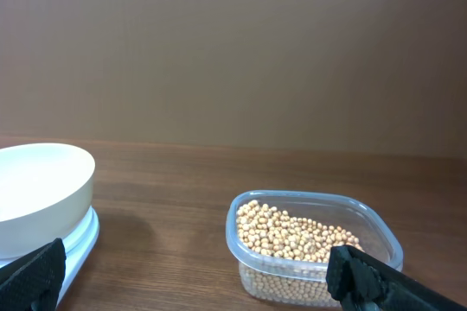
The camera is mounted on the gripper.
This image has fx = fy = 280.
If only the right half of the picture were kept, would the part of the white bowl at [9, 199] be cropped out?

Yes.

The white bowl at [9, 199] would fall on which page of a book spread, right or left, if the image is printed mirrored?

Right.

